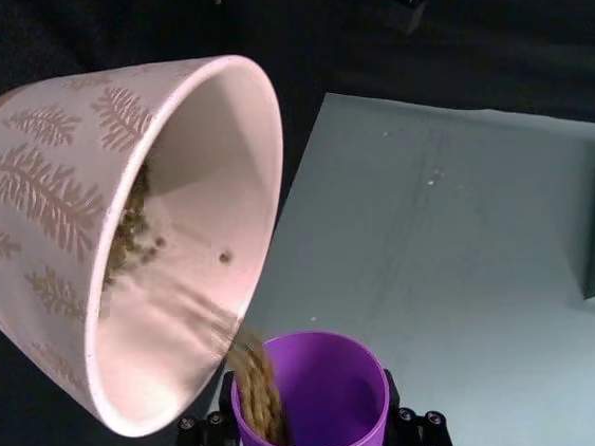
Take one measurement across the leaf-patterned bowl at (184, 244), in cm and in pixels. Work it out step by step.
Physical size ≈ 9.9 cm
Opposite edges: (112, 70), (112, 429)
Apparent size = 429 − 70 = 359 px
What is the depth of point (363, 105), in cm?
84.2
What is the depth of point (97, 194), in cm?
8.8
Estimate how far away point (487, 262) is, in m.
0.717
